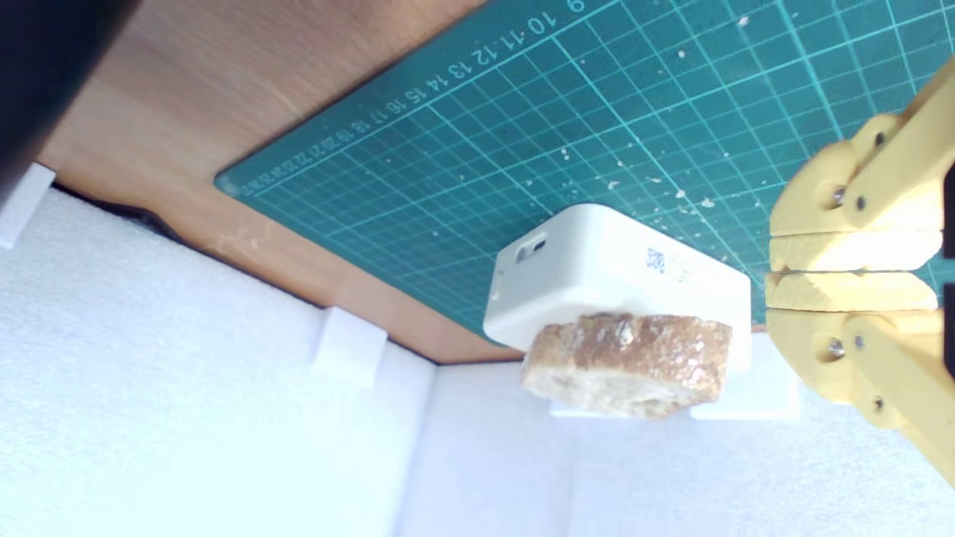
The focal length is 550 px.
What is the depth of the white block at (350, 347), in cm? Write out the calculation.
True size ≈ 7.7 cm
Edges: (318, 338), (381, 357)
Size in pixels = sqrt((381 - 318)^2 + (357 - 338)^2) = 66 px
Distance from the camera = focal length * true size / size in pixels = 550 * 7.7 / 66 = 64.2 cm
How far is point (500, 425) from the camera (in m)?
0.588
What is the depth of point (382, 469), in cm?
61.5
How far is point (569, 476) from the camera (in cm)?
50.6
